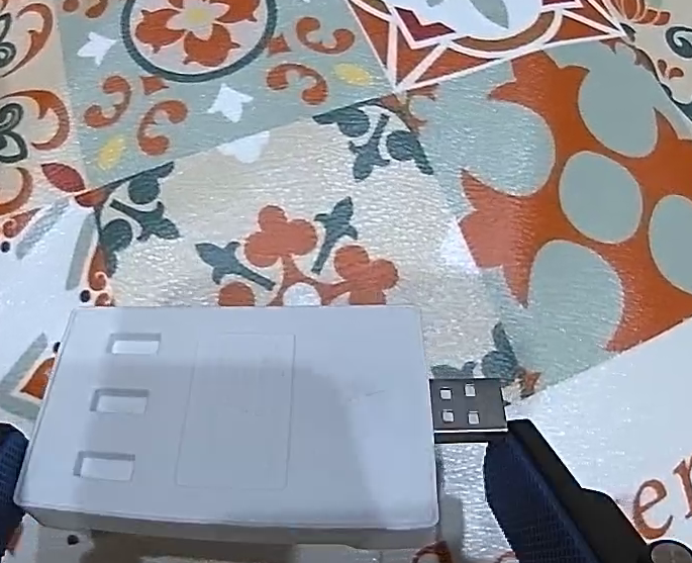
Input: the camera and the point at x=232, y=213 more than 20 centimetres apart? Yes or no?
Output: no
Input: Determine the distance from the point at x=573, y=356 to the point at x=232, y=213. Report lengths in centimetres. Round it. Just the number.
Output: 10
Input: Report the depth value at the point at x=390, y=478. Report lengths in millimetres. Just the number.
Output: 104
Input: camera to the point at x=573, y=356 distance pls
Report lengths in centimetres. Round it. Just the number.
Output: 16
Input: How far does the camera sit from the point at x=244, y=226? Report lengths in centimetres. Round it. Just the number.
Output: 16
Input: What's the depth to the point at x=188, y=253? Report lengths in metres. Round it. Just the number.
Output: 0.16
